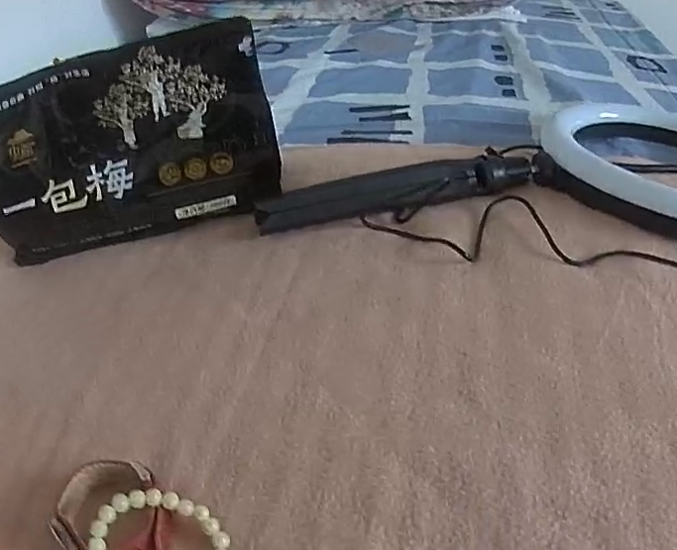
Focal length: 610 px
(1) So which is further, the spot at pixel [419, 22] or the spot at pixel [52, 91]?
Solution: spot at pixel [419, 22]
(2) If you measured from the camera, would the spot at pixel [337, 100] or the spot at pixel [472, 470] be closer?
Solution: spot at pixel [472, 470]
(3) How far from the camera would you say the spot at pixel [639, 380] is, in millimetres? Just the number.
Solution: 295
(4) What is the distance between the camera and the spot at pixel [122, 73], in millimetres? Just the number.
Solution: 405
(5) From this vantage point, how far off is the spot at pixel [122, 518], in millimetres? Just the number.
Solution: 239
